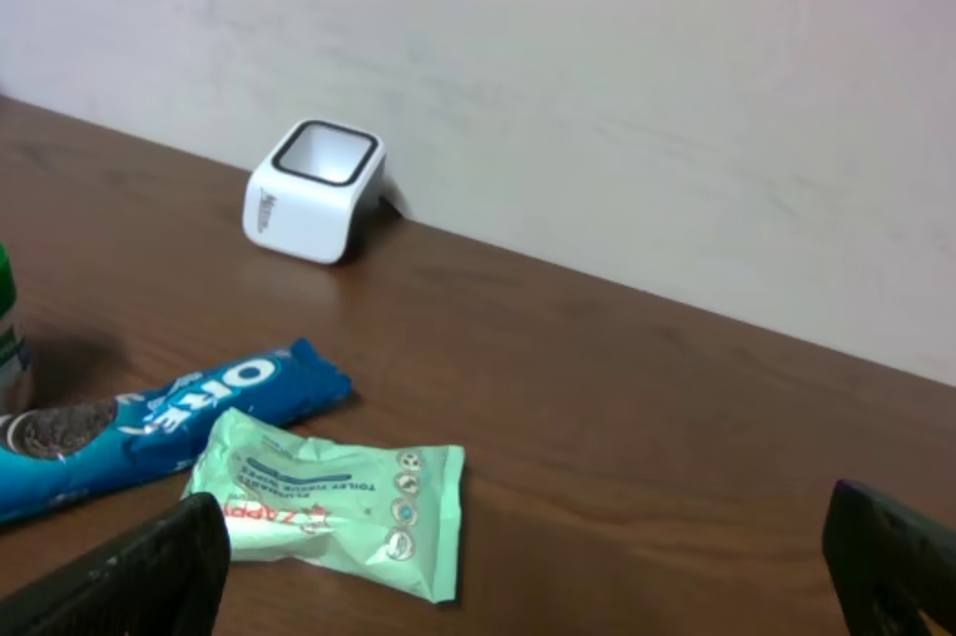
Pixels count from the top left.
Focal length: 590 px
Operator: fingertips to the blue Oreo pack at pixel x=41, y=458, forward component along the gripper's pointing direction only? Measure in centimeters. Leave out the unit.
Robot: 12.8
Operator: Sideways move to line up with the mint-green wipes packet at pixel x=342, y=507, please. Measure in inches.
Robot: left 3.0
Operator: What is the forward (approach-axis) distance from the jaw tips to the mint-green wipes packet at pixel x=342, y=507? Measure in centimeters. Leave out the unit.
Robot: 12.9
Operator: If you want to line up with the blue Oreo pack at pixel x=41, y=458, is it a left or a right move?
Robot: left
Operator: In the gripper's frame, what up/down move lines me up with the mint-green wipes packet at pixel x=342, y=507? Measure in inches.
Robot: down 4.3
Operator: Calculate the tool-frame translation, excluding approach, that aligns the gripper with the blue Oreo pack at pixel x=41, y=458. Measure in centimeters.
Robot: left 20.1, down 8.2
